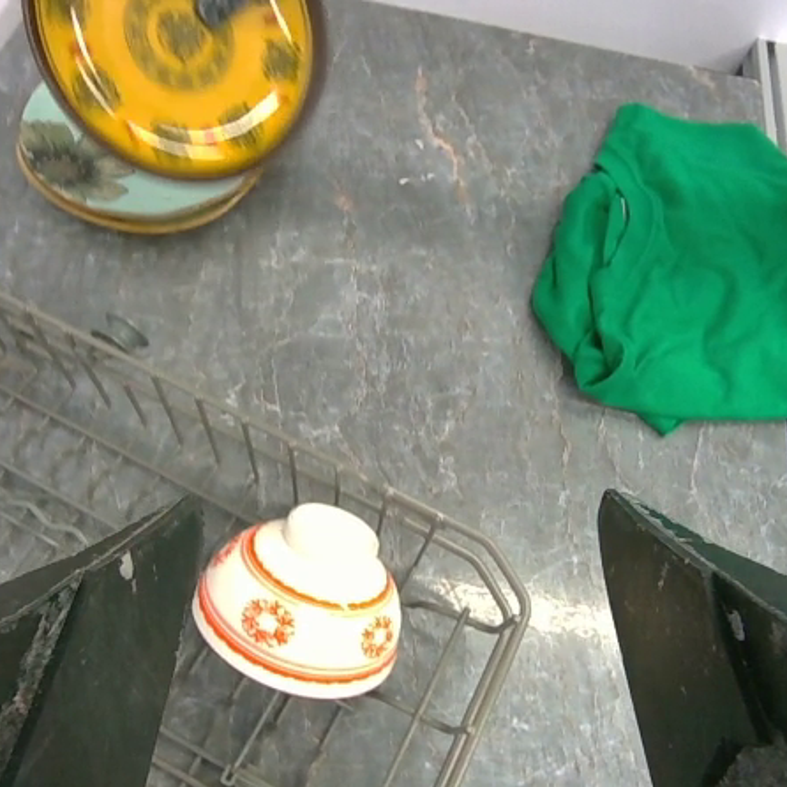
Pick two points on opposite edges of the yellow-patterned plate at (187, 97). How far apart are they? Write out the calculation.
True size ≈ 13.8 cm
Opposite edges: (52, 89), (318, 89)
Apparent size = 318 − 52 = 266 px
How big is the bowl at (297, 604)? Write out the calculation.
True size ≈ 9.3 cm
Opposite edges: (215, 651), (388, 574)
Apparent size = √((388 − 215)² + (651 − 574)²) = 189 px
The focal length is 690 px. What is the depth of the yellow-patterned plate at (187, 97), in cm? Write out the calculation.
Distance = focal length × true size ÷ apparent size = 690 × 13.8 ÷ 266 = 35.8 cm
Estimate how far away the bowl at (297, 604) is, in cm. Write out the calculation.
Distance = focal length × true size ÷ apparent size = 690 × 9.3 ÷ 189 = 34.0 cm
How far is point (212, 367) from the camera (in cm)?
49.0
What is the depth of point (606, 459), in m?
0.487
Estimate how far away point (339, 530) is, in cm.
35.7
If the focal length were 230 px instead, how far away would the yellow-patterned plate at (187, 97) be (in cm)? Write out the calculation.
Distance = focal length × true size ÷ apparent size = 230 × 13.8 ÷ 266 = 11.9 cm
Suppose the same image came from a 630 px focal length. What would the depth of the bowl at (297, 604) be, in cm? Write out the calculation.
Distance = focal length × true size ÷ apparent size = 630 × 9.3 ÷ 189 = 31.0 cm
